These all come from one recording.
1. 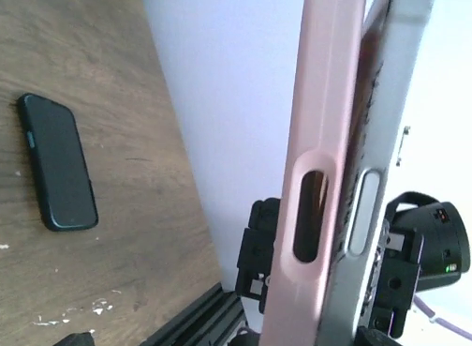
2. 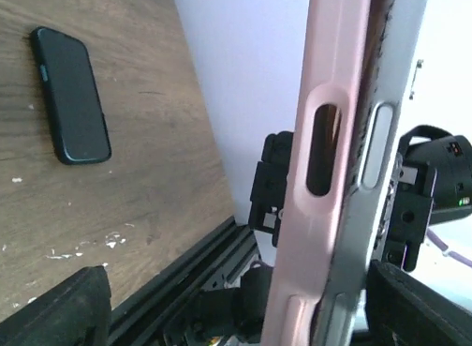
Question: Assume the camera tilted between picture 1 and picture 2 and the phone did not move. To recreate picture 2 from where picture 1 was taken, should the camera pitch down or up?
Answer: down

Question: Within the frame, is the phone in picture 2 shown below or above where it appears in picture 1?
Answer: above

